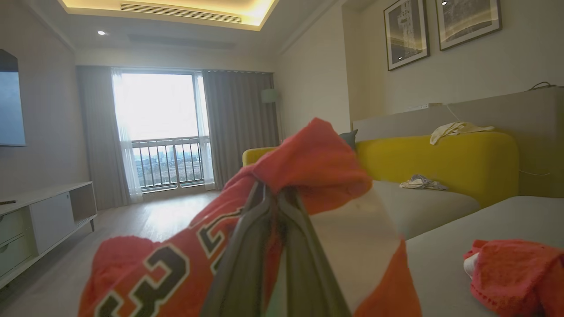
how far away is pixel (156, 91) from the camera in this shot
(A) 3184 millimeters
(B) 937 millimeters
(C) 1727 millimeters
(A) 3184 millimeters
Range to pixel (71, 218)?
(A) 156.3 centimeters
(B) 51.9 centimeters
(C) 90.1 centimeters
(A) 156.3 centimeters
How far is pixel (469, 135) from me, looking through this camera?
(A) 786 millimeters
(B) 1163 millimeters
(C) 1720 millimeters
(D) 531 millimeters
(B) 1163 millimeters
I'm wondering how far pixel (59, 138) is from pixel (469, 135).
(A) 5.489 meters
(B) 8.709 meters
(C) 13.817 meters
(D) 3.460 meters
(D) 3.460 meters
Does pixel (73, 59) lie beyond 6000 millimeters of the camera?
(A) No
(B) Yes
(A) No
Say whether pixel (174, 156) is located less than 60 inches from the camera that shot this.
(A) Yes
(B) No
(B) No
